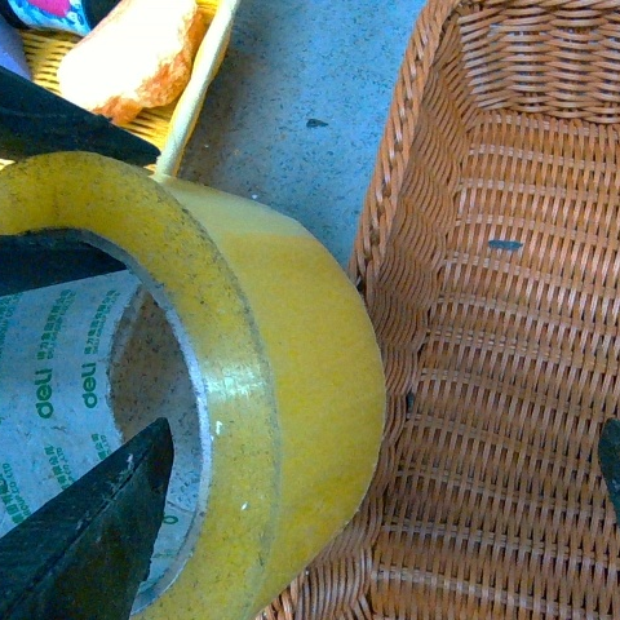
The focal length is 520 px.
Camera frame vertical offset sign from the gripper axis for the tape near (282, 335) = Up
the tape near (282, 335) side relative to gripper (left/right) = Left
